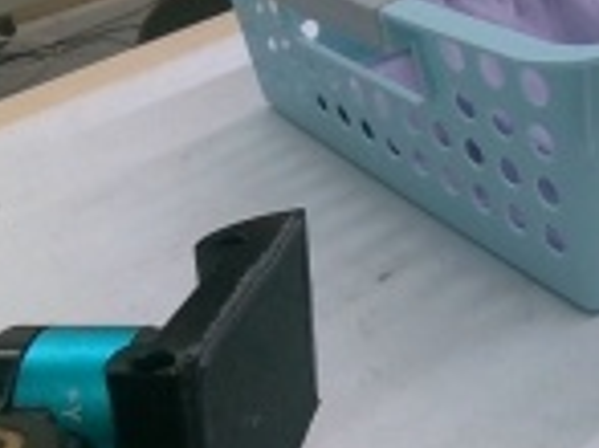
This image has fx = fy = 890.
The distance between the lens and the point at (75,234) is 13.1in.
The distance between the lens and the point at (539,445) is 8.1in.
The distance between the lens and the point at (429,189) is 11.1in.
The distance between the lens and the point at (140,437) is 3.1in.
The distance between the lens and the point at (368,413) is 9.0in.
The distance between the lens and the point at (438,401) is 8.9in.
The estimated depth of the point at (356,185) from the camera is 12.5in.
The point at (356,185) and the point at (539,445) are 5.3in apart.
